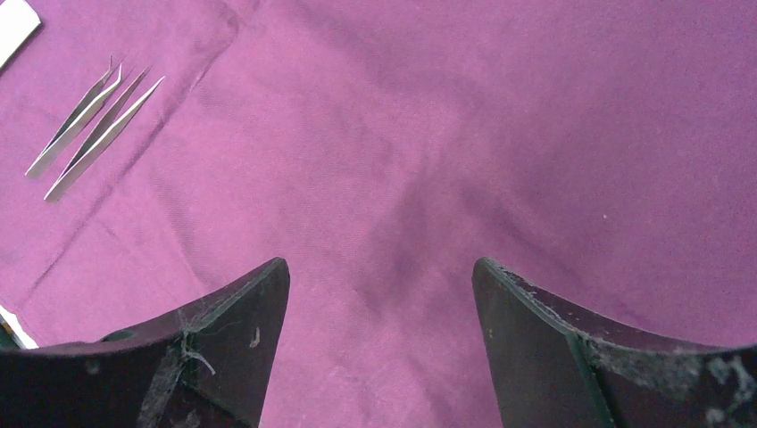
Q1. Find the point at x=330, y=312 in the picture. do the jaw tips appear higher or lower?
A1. Higher.

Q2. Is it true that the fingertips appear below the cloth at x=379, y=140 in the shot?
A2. Yes.

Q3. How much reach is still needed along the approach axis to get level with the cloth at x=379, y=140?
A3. About 12 cm.

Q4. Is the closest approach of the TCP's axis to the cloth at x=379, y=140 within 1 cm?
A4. No.

